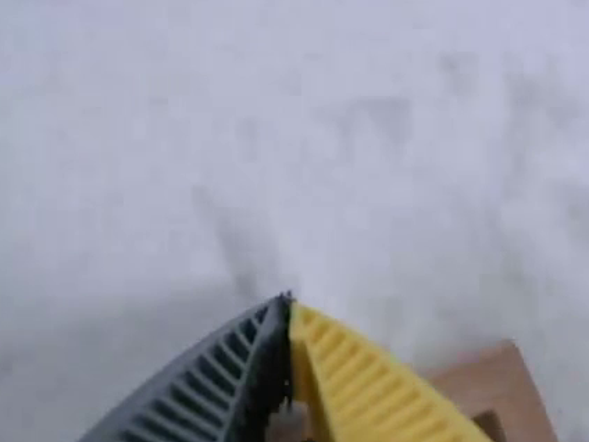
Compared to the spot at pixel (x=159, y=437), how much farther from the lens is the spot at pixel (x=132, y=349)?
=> The spot at pixel (x=132, y=349) is farther from the camera than the spot at pixel (x=159, y=437) by 1.5 inches.
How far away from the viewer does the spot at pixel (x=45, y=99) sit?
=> The range from the camera to the spot at pixel (x=45, y=99) is 5.1 inches.
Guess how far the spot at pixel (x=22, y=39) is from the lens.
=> Seen from the camera, the spot at pixel (x=22, y=39) lies at a depth of 5.1 inches.
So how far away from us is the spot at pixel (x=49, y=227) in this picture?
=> The estimated depth of the spot at pixel (x=49, y=227) from the camera is 5.0 inches.
